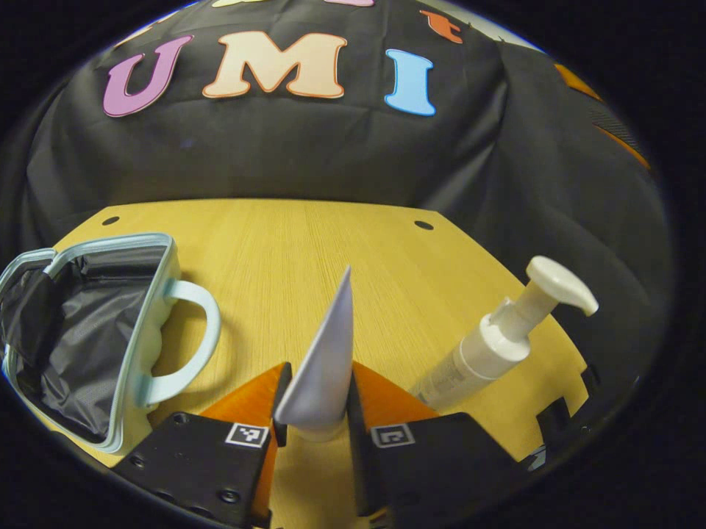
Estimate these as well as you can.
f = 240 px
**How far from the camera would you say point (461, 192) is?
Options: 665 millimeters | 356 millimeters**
665 millimeters

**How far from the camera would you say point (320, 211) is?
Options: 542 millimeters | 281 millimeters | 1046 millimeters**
542 millimeters

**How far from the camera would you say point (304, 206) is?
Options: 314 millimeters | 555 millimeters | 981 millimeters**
555 millimeters

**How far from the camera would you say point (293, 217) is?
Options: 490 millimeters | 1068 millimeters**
490 millimeters

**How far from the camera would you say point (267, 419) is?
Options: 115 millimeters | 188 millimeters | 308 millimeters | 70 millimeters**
70 millimeters

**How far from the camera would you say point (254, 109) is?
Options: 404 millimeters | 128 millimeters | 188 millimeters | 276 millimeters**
404 millimeters

